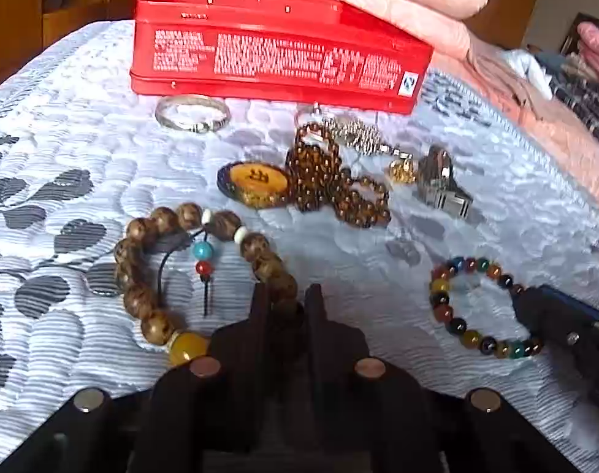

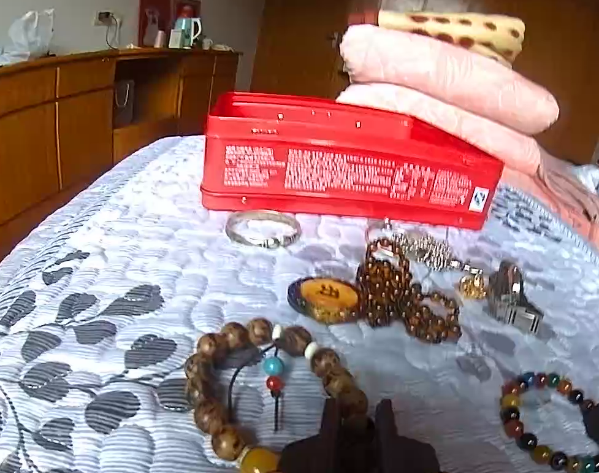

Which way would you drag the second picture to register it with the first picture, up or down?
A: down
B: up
B: up
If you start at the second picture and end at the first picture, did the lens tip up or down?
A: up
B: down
B: down
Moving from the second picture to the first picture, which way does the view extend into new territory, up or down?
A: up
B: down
B: down
